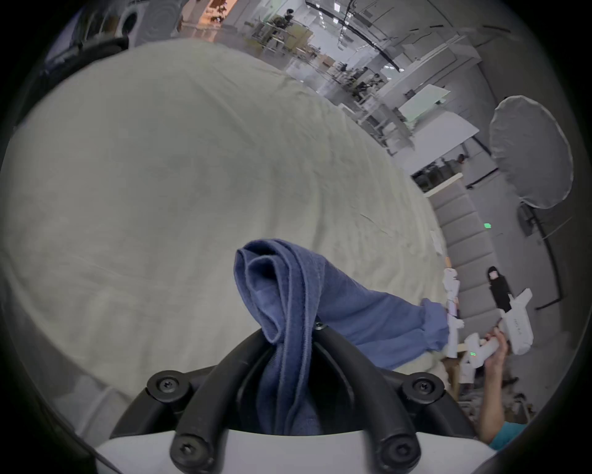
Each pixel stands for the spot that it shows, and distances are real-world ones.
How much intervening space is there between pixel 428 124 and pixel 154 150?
424.8cm

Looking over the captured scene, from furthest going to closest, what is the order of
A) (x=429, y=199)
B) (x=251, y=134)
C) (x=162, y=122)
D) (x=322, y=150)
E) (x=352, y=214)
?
(x=429, y=199) → (x=322, y=150) → (x=352, y=214) → (x=251, y=134) → (x=162, y=122)

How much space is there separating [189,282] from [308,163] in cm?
30.6

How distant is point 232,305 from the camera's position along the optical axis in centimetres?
16.5

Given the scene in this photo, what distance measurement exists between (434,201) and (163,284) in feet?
5.176

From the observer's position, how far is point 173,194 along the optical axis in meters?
0.169

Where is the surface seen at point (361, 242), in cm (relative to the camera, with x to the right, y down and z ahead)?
(13.1, 1.0, 33.9)

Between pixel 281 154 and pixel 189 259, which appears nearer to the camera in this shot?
pixel 189 259

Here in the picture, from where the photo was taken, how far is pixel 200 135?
0.720 feet

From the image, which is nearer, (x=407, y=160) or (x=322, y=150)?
(x=322, y=150)

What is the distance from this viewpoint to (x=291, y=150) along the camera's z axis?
0.328 meters

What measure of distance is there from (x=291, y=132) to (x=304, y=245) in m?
0.283

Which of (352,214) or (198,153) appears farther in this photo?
(352,214)

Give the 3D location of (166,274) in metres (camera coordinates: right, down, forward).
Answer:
(-0.126, 0.035, 0.139)

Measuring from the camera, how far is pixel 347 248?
304 millimetres

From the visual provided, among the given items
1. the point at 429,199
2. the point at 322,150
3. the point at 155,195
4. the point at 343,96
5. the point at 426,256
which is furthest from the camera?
the point at 343,96

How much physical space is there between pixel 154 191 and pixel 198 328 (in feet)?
0.519

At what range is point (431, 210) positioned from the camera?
1067 mm

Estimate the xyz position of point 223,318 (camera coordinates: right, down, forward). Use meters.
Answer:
(-0.073, 0.081, 0.154)

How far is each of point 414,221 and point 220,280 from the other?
2.549 ft

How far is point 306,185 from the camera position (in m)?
0.307

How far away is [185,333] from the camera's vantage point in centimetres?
12.7

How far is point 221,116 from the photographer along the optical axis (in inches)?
10.22
